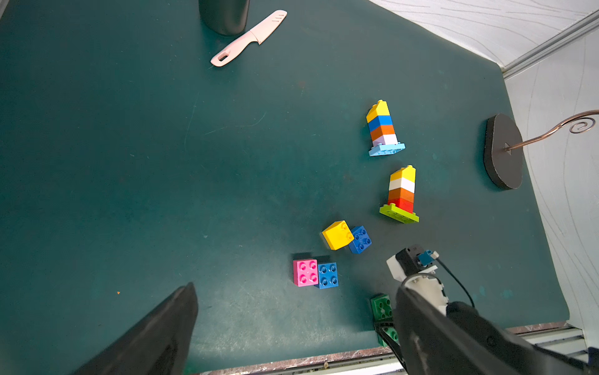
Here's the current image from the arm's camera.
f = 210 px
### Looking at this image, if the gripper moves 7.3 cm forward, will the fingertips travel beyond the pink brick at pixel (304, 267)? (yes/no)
No

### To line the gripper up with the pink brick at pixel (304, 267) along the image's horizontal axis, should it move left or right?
right

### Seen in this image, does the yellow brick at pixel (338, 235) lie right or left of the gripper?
right

